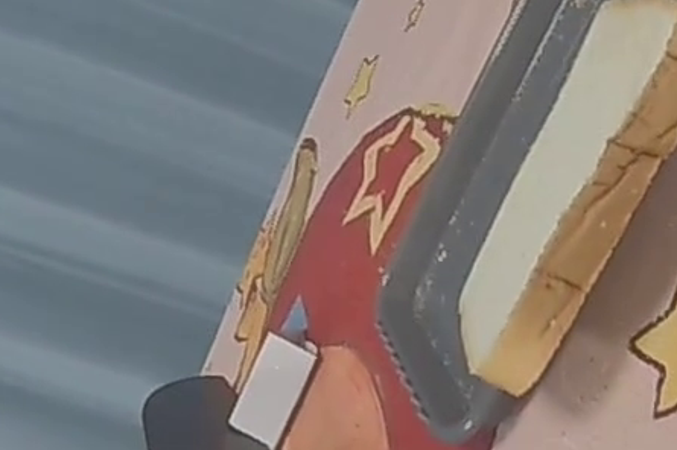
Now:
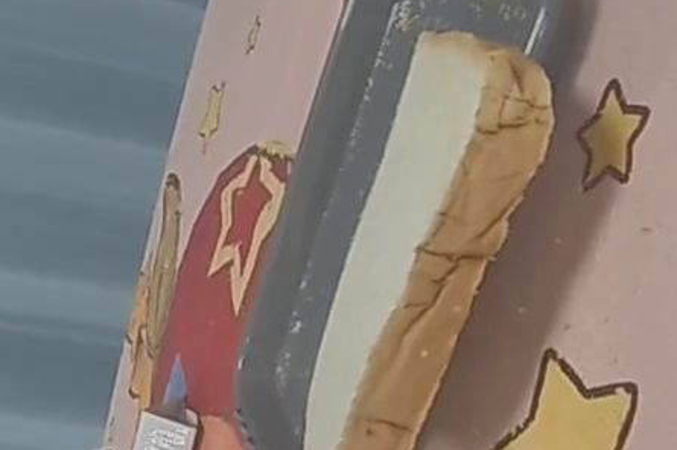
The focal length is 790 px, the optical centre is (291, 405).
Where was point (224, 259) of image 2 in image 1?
[363, 207]
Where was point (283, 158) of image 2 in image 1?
[441, 117]
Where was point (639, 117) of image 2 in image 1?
out of view
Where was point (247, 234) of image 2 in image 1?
[392, 184]
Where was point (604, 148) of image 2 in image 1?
out of view
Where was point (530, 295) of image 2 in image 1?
out of view
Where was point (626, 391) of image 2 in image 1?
out of view
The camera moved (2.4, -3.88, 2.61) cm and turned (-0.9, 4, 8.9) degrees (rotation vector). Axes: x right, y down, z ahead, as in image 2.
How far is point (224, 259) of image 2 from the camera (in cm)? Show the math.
Match in image 1: (363, 207)
Lens distortion: small
Without the rotation = (363, 207) rotated by (0.9, -4, -8.9) degrees = (276, 190)
Parallax in y = 190 - 259 = -69 px
Pixels from centre = 190 - 405 = -215 px
Depth = (focal length · move down - pixels from centre · move ahead) / parallax = (790 · (-3.88) - (-215) · 2.61) / (-69) = (-3065.2 - (-561.15)) / (-69) = -2504.05 / (-69) = 36.3 cm
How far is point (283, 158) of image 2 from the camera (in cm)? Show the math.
Match in image 1: (441, 117)
Lens distortion: too large to triangulate
Depth ≈ 29.8 cm
